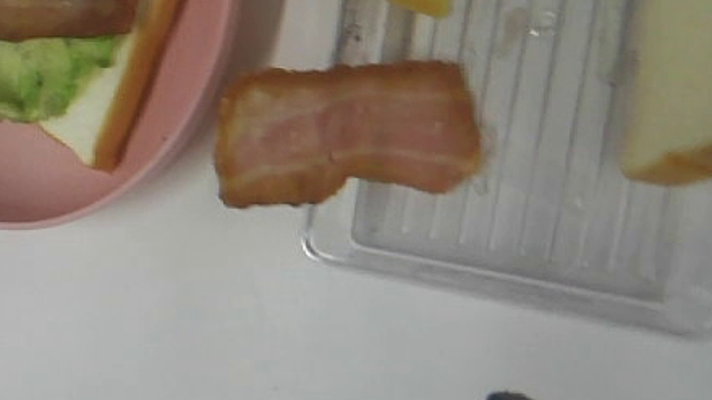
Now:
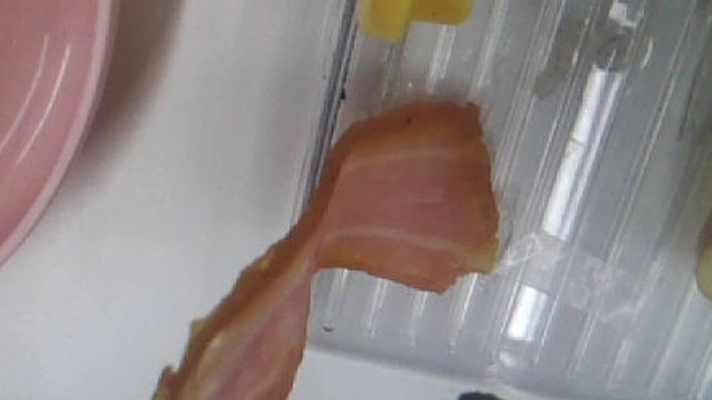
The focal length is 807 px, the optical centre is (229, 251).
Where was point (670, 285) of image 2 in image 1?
[614, 183]
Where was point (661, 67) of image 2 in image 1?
[578, 34]
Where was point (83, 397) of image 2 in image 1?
[208, 289]
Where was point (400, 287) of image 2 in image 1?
[420, 195]
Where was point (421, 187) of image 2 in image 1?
[424, 113]
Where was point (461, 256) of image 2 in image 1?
[458, 166]
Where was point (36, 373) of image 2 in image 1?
[179, 272]
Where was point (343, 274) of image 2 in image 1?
[382, 188]
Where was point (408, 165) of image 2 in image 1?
[413, 98]
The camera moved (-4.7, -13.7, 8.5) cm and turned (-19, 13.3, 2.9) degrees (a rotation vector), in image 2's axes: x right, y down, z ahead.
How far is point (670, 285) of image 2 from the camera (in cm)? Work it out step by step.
Same point in image 1: (614, 183)
Lens distortion: small
With the camera's turn undone = (614, 183) rotated by (19, -13.3, -2.9) degrees = (415, -104)
Shift in y = -104 - 285 = -389 px
Pixels from centre = -104 - 251 = -355 px
Depth = (focal length × move down - pixels from centre × move ahead) / shift = (807 × (-13.7) - (-355) × 8.5) / (-389) = (-11055.9 - (-3017.5)) / (-389) = -8038.4 / (-389) = 20.7 cm
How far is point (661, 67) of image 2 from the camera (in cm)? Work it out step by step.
Same point in image 1: (578, 34)
Lens distortion: small
With the camera's turn undone = (578, 34) rotated by (19, -13.3, -2.9) degrees = (389, -280)
Shift in y = -280 - 67 = -347 px
Pixels from centre = -280 - 251 = -531 px
Depth = (focal length × move down - pixels from centre × move ahead) / shift = (807 × (-13.7) - (-531) × 8.5) / (-347) = (-11055.9 - (-4513.5)) / (-347) = -6542.4 / (-347) = 18.9 cm
